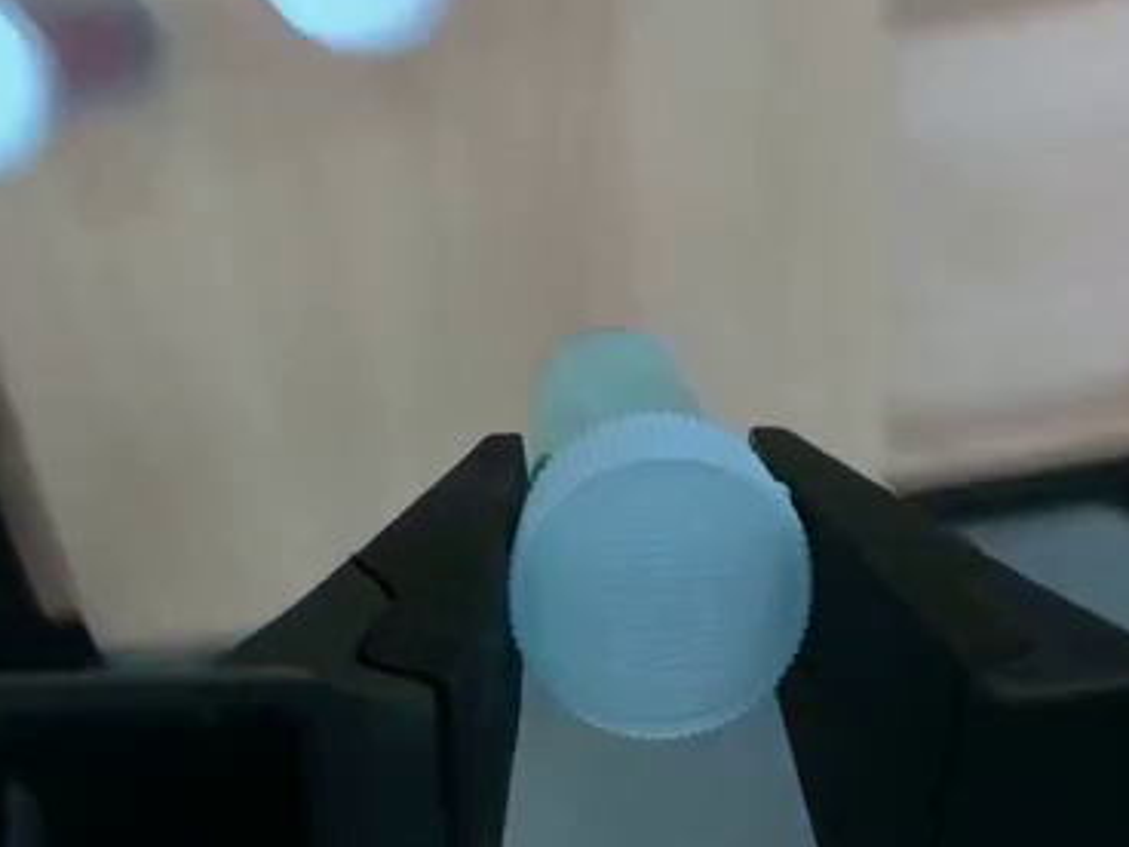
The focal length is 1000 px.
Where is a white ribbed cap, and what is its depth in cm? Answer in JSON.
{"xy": [661, 584], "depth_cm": 7.8}
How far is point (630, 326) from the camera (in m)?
0.22
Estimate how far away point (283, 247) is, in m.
0.21
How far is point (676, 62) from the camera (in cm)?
20.1
